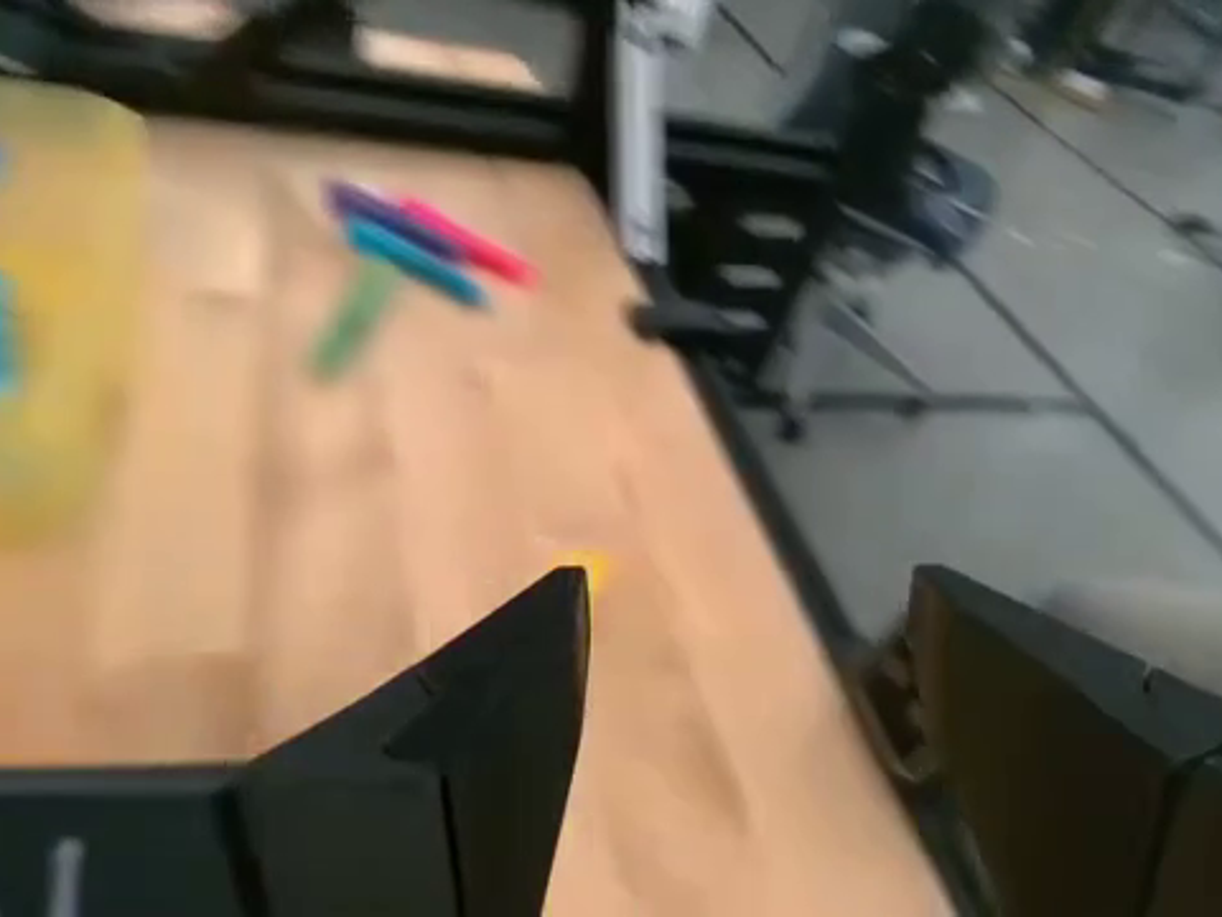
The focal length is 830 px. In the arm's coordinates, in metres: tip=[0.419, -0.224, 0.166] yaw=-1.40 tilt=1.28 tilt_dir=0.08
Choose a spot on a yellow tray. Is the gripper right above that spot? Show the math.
Yellow tray: at (49, 281)
Where the gripper would land: below the picture
Offset right in the picture ≈ -0.242 m
Offset up in the picture ≈ 0.242 m
Picture right, in the arm's axes = (cos(yaw), sin(yaw)) = (cos(-1.40), sin(-1.40)) = (0.170, -0.985)
Picture up, in the arm's axes = (-sin(yaw), cos(yaw)) = (0.985, 0.170)
Move = offset right * picture right + offset up * picture up = -0.242 * (0.170, -0.985) + 0.242 * (0.985, 0.170) = (0.197, 0.280) m
Target = tip + move = (0.419, -0.224) + (0.197, 0.280) = (0.616, 0.056) m
Distance to move = sqrt(0.197^2 + 0.280^2) = 0.342 m
Lined up (within 0.02 m)? 0.342 >= 0.02, so no
